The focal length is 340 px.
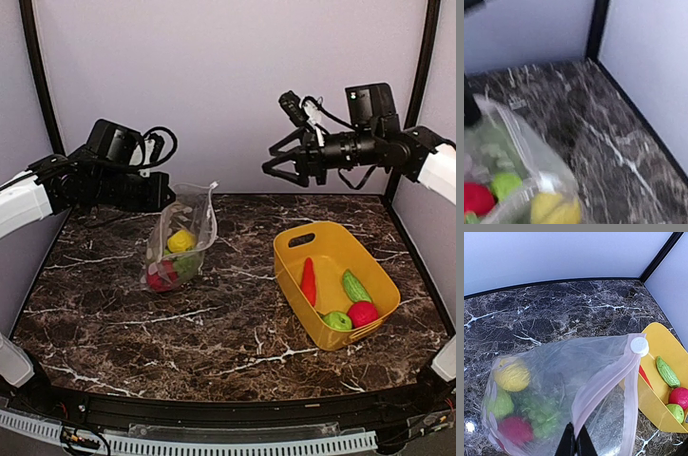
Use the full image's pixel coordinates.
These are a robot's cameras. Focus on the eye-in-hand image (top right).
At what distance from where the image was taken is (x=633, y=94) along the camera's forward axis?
0.815 m

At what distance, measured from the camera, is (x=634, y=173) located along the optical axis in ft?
2.072

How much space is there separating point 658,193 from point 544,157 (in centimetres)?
40.1

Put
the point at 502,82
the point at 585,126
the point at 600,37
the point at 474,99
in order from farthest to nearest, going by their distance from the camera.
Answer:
1. the point at 600,37
2. the point at 502,82
3. the point at 585,126
4. the point at 474,99

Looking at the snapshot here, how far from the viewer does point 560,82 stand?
80.2cm

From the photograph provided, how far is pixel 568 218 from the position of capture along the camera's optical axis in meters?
0.465

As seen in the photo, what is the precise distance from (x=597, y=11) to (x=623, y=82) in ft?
0.648

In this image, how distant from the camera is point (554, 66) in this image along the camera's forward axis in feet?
2.792

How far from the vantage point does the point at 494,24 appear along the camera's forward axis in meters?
0.761

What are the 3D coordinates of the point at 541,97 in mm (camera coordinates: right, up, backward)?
(-77, 32, -746)

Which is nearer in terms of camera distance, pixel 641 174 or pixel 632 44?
pixel 641 174

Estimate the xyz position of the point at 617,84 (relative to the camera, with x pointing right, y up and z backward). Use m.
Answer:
(0.108, 0.071, -0.861)

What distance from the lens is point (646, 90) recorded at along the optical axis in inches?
30.28

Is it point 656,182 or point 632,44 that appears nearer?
point 656,182

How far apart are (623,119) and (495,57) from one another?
0.352 m

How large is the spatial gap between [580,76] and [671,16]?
0.928 feet

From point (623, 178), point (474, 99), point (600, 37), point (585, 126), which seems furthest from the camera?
point (600, 37)

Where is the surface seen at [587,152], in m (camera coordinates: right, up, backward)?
(0.022, -0.078, -0.650)

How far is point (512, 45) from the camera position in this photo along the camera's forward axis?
824mm

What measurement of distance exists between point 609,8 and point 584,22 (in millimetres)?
80

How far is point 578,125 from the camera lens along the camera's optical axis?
702mm

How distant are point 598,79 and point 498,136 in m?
0.580

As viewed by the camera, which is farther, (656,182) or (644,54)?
(644,54)
